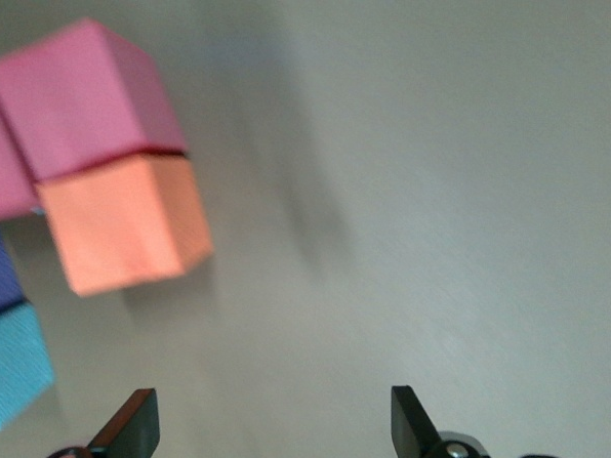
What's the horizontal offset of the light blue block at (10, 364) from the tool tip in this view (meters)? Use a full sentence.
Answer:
Seen from the wrist camera, the light blue block at (10, 364) is offset from the fingertips by 0.179 m left.
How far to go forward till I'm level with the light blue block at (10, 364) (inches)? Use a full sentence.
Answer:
The forward offset of the light blue block at (10, 364) from the gripper's fingertips along the approach axis is 3.6 in.
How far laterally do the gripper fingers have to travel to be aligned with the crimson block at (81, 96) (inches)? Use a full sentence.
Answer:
The lateral offset of the crimson block at (81, 96) from the gripper fingertips is 3.7 in left.
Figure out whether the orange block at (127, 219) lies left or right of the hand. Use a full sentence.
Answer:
The lateral correction needed for the orange block at (127, 219) is to the left.
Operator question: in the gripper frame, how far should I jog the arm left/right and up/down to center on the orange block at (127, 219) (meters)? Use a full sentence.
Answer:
The alignment correction needed for the orange block at (127, 219) in the gripper's frame is 0.076 m left and 0.069 m up.
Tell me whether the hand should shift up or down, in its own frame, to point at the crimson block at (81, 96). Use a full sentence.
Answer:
For pointing at the crimson block at (81, 96), the required vertical shift in the end effector's frame is up.
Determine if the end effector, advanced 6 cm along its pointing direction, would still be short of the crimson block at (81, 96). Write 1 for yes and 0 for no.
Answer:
0
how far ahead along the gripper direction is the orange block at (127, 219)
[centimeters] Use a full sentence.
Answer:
The forward offset of the orange block at (127, 219) from the gripper's fingertips along the approach axis is 4.3 cm.
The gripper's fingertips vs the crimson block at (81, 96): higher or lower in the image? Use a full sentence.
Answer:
In the image, the gripper's fingertips appear lower than the crimson block at (81, 96).
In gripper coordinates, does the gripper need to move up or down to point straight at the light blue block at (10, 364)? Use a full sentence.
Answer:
In the tool frame, pointing straight at the light blue block at (10, 364) requires the gripper to move down.
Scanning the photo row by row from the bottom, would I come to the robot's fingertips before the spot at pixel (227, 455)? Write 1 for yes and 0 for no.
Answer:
0.
